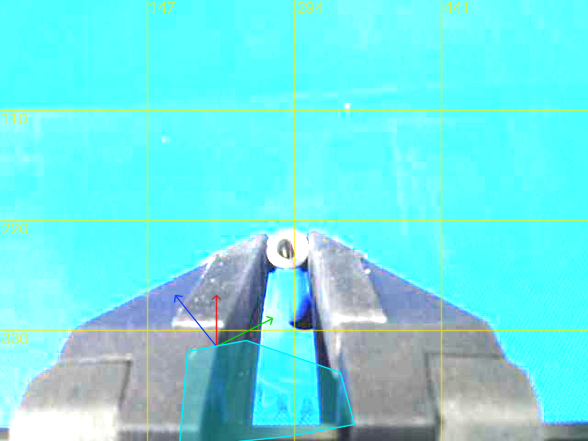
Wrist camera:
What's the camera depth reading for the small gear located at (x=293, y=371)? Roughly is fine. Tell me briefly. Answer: It's about 19 cm away.
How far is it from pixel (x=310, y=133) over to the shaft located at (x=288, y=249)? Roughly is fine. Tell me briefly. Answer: Just about 14 cm.
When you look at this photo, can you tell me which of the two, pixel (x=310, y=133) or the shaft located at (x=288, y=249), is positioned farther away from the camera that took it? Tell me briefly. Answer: I think pixel (x=310, y=133).
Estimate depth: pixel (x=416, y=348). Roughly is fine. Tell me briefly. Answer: It's 8 cm away.
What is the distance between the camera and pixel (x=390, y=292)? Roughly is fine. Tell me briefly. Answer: The camera is 10 cm from pixel (x=390, y=292).
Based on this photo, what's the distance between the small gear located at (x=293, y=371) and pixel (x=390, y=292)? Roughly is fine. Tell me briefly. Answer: Best guess: 10 cm.
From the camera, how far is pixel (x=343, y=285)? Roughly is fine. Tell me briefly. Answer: 10 cm.
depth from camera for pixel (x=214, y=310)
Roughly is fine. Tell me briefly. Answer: Maybe 9 cm.
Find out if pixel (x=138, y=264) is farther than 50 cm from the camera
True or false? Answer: False.
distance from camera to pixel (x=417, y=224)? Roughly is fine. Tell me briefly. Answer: Pixel (x=417, y=224) sits about 26 cm away.
